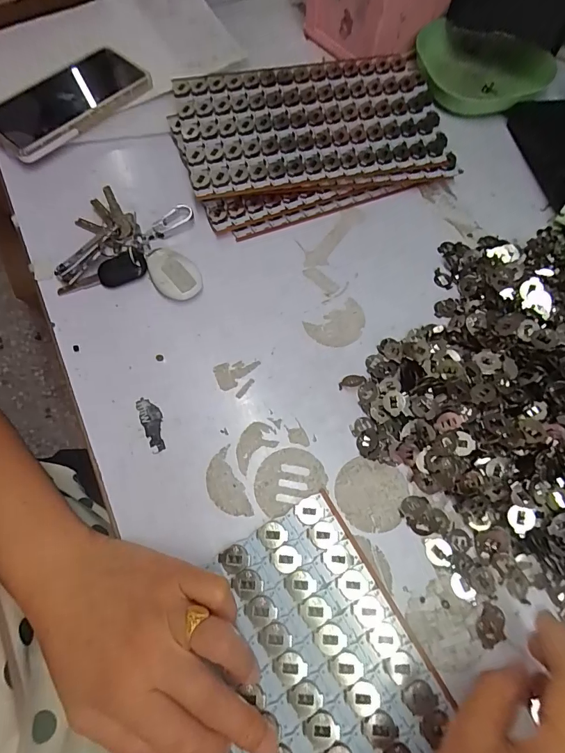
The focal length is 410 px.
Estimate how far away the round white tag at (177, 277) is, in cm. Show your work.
Edge pixels: (148, 274), (200, 274)
Real size ≈ 4.6 cm
Size in pixels = 200 - 148 = 52 px
Distance = focal length · real size / size in pixels = 410 · 4.6 / 52 = 36.3 cm
